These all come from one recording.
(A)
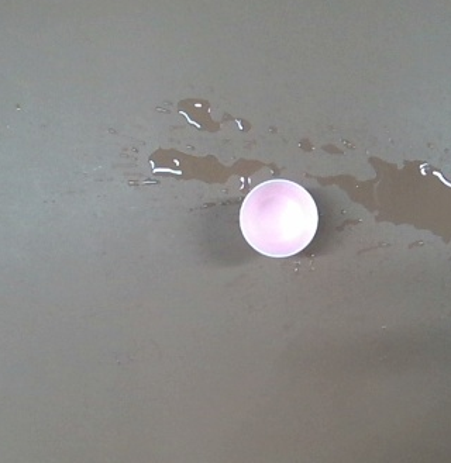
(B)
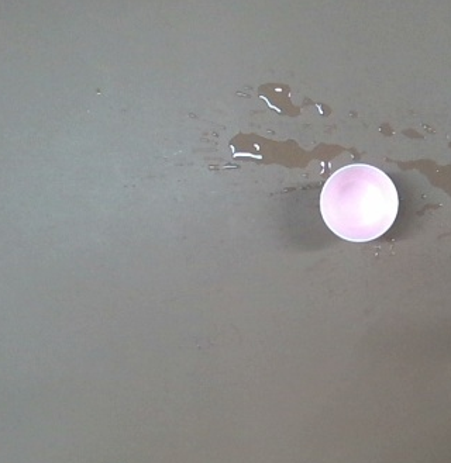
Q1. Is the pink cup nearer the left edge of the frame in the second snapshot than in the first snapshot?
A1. No.

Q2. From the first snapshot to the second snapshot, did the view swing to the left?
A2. Yes.

